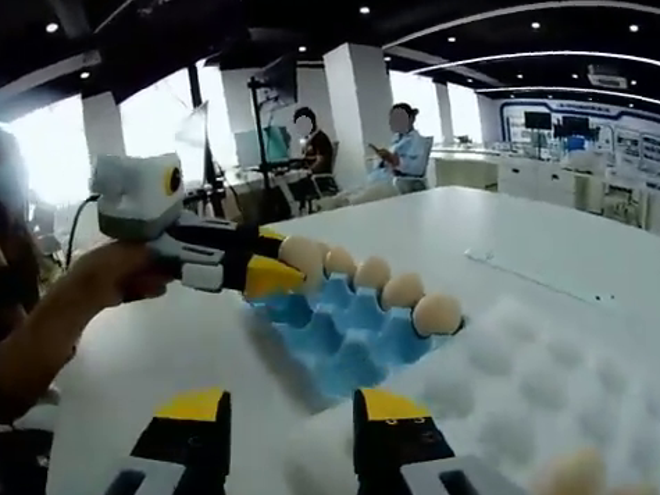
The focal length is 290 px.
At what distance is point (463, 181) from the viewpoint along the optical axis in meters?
3.050

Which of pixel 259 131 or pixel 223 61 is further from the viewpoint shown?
pixel 223 61

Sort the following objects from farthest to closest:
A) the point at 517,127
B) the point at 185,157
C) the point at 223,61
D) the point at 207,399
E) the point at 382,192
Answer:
1. the point at 517,127
2. the point at 223,61
3. the point at 382,192
4. the point at 185,157
5. the point at 207,399

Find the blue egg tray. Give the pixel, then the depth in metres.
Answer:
(328, 328), 0.244 metres

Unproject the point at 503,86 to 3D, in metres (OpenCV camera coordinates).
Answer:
(4.370, -3.862, 5.429)

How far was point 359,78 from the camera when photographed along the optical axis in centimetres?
391.9

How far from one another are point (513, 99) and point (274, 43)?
5.572 metres

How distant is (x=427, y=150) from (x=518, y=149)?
4.635m

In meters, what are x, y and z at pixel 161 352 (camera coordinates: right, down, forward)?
(-0.176, 0.113, 0.260)

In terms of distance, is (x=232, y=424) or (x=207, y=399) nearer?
(x=207, y=399)

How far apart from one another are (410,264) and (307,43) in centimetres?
477.5

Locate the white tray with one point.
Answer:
(537, 370)

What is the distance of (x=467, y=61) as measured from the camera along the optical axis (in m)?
4.638

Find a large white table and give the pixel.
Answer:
(620, 259)

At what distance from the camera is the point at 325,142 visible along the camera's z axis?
2.720 m

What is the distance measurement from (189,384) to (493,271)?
1.330 ft

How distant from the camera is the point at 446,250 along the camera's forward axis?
0.465 metres

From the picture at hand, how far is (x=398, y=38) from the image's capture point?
372.4cm

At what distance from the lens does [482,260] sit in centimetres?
41.3

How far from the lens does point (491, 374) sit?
0.167 metres
